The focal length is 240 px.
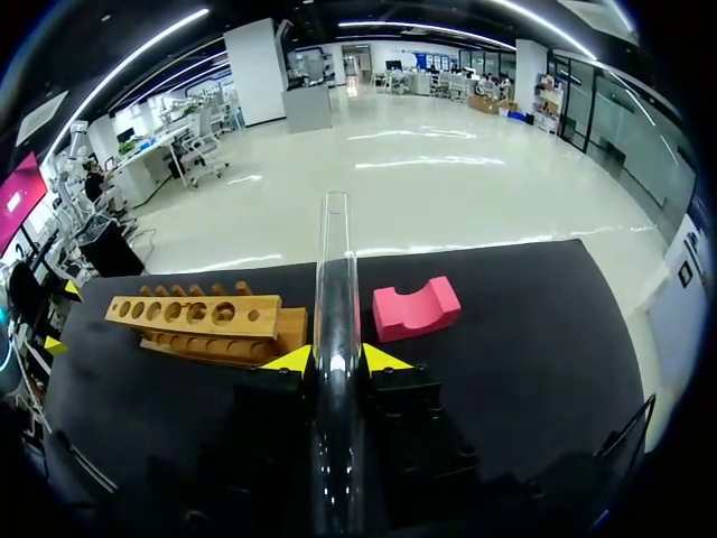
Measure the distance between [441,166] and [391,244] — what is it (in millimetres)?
1364

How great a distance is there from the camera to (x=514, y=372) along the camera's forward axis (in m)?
0.18

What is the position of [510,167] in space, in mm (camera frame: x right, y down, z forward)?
(2046, -1156, 2223)

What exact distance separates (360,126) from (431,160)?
153.9 cm

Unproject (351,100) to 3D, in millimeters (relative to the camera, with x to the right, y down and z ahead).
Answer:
(162, -3684, 4518)

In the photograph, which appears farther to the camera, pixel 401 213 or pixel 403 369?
pixel 401 213

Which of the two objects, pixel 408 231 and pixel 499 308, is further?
pixel 408 231

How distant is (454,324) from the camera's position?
229 millimetres

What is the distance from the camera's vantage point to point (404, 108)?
3.98 meters

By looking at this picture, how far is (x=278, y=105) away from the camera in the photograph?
3855 mm

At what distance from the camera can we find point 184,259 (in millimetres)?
1560

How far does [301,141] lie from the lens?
2990mm

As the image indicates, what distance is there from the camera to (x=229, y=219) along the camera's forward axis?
1.86m

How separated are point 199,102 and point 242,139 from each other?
4.353 feet

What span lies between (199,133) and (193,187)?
73.0 centimetres

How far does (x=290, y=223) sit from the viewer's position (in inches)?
67.68

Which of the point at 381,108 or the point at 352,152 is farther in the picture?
the point at 381,108

